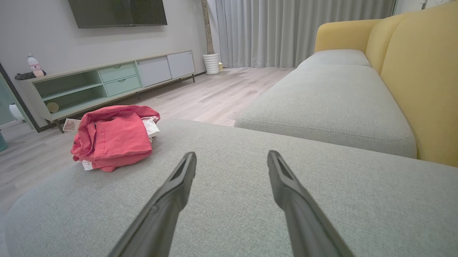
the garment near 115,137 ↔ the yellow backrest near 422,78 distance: 916 mm
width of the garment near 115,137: 153 mm
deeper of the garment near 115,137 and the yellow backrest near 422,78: the yellow backrest
